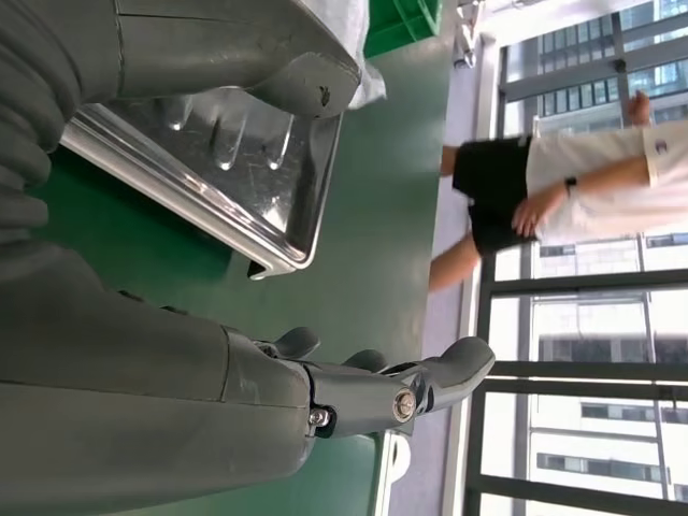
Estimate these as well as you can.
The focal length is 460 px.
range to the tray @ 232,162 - 1.0 ft.
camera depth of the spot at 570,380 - 8.7 ft.
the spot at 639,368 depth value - 8.1 ft.
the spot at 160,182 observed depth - 0.8 ft.
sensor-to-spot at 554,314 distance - 9.4 ft.
